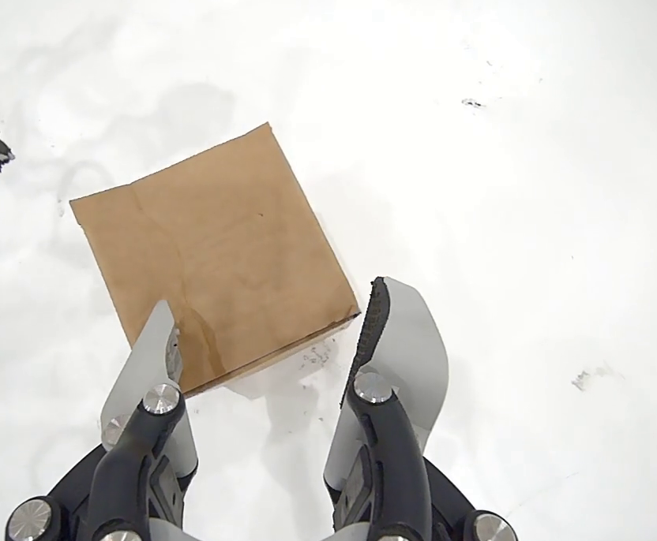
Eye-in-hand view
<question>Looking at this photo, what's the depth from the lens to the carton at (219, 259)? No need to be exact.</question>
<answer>about 13 centimetres</answer>
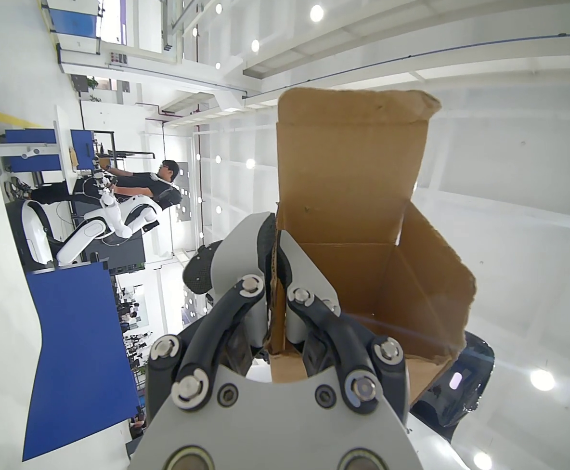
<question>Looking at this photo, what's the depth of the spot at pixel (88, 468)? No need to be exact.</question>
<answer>about 234 centimetres</answer>
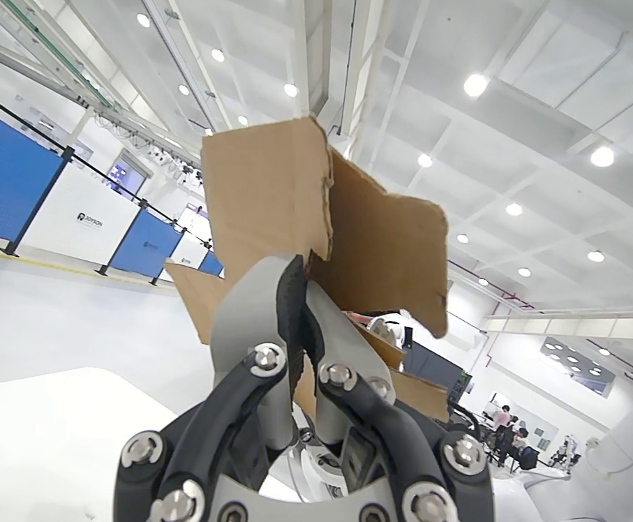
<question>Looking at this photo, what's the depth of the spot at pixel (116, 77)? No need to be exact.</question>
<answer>about 568 centimetres</answer>
